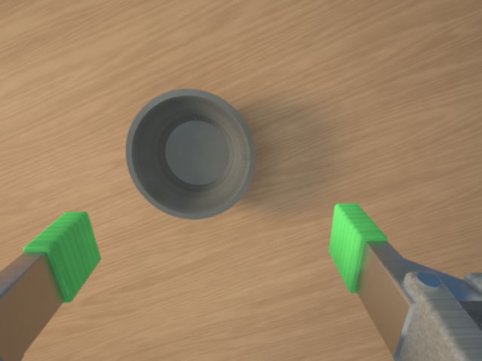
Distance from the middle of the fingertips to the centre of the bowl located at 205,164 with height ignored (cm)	4 centimeters
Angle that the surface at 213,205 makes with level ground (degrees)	54°
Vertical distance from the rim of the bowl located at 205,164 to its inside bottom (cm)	3 centimeters
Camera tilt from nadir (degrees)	13°
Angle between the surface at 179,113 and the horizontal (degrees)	55°
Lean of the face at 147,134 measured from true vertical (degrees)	35°
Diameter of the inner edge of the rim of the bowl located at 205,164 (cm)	9 centimeters
